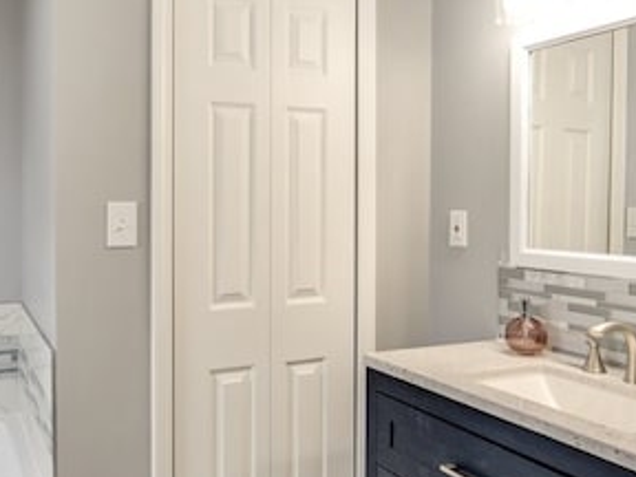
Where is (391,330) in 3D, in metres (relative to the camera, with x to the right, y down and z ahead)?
(0.24, 0.31, 2.32)

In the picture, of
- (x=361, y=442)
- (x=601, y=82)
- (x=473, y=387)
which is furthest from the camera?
(x=361, y=442)

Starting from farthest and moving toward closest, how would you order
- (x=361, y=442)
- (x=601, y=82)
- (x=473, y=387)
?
(x=361, y=442)
(x=601, y=82)
(x=473, y=387)

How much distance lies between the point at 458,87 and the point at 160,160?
1.04 meters

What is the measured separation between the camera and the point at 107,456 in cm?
180

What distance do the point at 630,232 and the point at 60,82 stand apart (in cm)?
153

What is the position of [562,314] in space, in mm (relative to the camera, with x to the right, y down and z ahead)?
(653, 203, 1888)

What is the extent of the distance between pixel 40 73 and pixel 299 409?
1.35 metres

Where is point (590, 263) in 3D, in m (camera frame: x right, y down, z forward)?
(0.70, 0.06, 1.80)

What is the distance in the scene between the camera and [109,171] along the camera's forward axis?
5.78 feet

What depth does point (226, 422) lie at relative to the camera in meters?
2.00

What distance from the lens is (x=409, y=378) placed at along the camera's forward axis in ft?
5.30

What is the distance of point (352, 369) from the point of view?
2232 mm

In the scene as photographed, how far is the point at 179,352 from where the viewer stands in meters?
1.90

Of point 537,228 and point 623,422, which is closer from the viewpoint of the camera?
point 623,422

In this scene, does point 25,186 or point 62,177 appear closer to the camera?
point 62,177

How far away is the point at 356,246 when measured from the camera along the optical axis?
2.22 meters

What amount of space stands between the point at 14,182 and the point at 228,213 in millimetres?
1082

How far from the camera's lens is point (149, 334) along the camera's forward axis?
1.84 meters

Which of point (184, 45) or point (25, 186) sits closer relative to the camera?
point (184, 45)

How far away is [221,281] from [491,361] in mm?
789

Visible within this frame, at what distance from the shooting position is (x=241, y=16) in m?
1.93

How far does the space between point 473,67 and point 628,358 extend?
39.3 inches
